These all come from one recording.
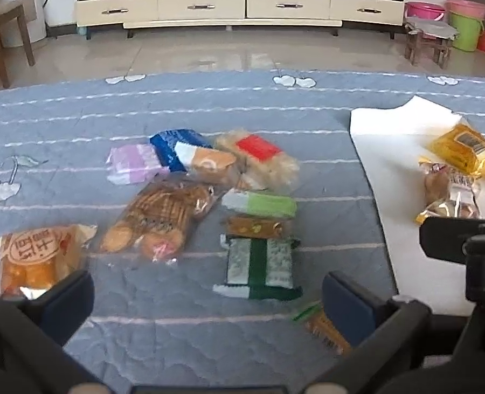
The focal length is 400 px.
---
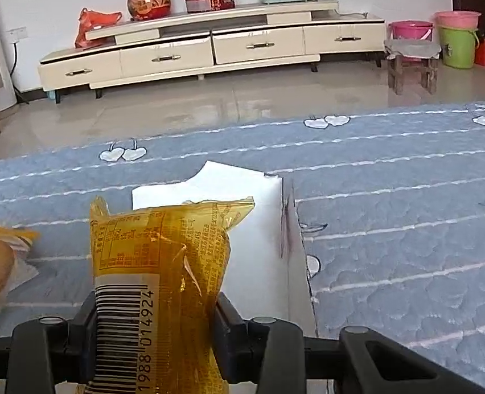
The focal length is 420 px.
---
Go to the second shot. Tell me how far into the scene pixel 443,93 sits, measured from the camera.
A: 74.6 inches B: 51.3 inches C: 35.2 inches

A: 74.6 inches

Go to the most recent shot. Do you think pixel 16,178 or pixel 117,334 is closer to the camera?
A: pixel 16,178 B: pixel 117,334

B: pixel 117,334

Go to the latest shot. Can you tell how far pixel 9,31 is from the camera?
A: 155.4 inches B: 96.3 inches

B: 96.3 inches

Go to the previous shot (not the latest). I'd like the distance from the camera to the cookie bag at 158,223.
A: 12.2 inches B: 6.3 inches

A: 12.2 inches

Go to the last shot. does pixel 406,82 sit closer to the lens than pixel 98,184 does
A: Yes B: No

B: No

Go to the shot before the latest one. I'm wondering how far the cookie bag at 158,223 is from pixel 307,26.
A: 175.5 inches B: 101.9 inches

B: 101.9 inches

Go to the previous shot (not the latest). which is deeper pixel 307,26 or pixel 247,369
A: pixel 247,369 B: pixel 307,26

B: pixel 307,26

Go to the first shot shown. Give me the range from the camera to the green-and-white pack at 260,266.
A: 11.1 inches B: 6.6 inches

A: 11.1 inches

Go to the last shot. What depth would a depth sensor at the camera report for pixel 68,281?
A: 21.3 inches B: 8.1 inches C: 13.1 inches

C: 13.1 inches

